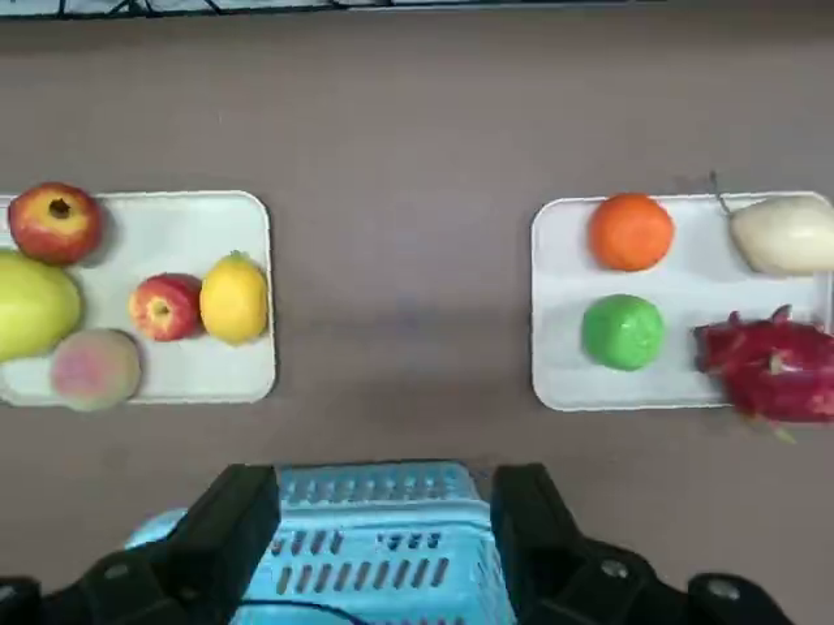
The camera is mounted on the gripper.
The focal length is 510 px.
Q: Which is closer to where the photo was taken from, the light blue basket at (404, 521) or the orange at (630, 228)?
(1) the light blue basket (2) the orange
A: 1
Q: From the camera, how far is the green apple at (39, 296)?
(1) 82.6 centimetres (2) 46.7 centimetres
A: 2
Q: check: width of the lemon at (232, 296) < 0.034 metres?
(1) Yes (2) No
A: 2
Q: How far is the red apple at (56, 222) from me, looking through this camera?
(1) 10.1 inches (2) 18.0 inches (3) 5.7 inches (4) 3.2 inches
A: 2
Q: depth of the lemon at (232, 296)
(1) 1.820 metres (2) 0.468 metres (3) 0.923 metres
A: 2
